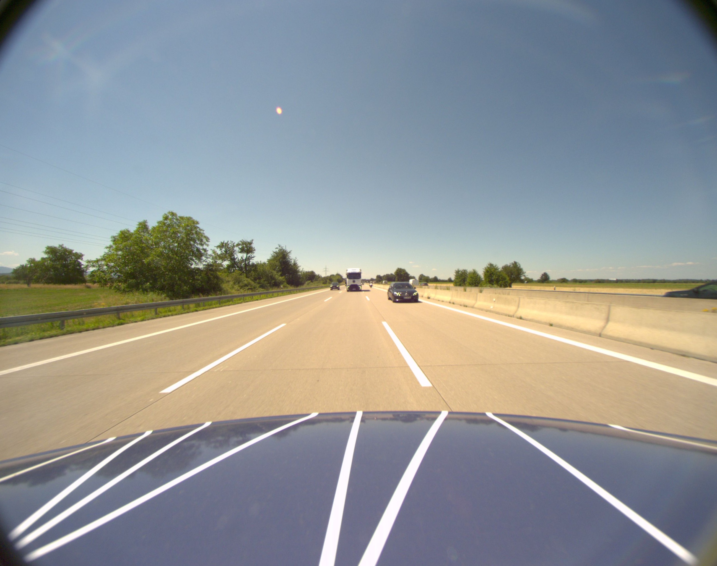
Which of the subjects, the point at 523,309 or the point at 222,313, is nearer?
the point at 523,309

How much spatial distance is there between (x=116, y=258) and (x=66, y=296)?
32577 mm

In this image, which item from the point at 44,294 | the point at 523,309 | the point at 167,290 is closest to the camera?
the point at 523,309

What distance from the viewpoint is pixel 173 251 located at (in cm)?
2762

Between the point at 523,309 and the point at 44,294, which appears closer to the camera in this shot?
the point at 523,309

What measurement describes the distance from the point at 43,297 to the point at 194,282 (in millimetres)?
36519

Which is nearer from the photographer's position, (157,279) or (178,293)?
(178,293)

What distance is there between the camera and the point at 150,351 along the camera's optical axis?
6.51 meters

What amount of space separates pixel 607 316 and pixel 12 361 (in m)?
14.5

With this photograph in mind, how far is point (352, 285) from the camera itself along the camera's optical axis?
1657 inches

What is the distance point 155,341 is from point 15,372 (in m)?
2.66

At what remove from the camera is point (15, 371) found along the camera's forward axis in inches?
206

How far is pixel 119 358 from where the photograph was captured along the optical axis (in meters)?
5.94

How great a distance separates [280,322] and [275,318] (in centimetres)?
149

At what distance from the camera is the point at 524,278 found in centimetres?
7459

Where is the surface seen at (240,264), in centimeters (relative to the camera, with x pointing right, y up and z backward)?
(-2383, 418, -5008)

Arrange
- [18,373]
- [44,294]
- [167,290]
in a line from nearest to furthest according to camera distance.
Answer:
[18,373]
[167,290]
[44,294]

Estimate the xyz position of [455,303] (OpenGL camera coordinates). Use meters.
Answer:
(6.03, -1.11, -15.84)

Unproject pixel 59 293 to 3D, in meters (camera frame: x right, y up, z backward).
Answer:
(-60.51, -1.45, -50.75)

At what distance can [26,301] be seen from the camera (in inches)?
1322

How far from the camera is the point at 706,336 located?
453cm

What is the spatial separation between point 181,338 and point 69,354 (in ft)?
7.65

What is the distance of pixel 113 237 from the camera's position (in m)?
28.3
